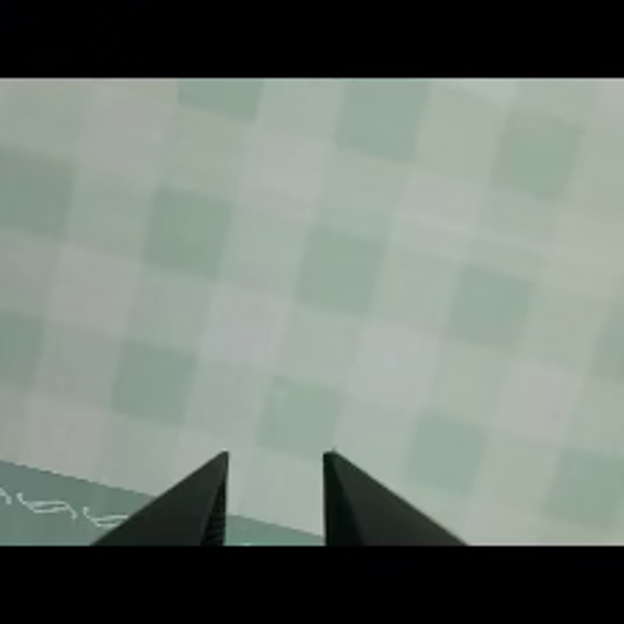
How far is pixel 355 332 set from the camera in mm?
329

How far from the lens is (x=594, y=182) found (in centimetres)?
32.2

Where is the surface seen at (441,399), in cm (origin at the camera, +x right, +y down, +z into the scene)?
(8.9, 2.7, 33.4)

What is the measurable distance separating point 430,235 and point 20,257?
8.13 inches

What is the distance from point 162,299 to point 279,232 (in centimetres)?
6.8

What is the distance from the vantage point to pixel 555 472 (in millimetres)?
339

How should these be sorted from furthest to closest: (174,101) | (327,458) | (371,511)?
(174,101) > (327,458) > (371,511)

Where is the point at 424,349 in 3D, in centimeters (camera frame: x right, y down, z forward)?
(8.0, 0.1, 33.1)

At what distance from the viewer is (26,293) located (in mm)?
324

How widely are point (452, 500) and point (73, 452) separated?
0.202 metres

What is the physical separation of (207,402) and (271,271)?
0.248ft

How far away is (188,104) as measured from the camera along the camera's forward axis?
1.029 feet

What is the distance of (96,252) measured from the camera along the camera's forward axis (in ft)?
1.056

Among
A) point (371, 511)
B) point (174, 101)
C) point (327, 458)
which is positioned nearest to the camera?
point (371, 511)

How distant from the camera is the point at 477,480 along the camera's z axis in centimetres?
34.0

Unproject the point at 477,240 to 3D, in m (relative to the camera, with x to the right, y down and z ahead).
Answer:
(0.105, -0.055, 0.325)

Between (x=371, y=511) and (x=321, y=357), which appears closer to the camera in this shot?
(x=371, y=511)

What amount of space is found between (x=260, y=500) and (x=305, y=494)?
0.024 metres

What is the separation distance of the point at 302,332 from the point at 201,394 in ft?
0.201

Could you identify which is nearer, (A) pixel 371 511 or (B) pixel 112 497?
(A) pixel 371 511

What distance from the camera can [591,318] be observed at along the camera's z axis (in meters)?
0.330

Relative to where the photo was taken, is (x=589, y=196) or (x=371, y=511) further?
(x=589, y=196)

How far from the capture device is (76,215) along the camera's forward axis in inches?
12.57
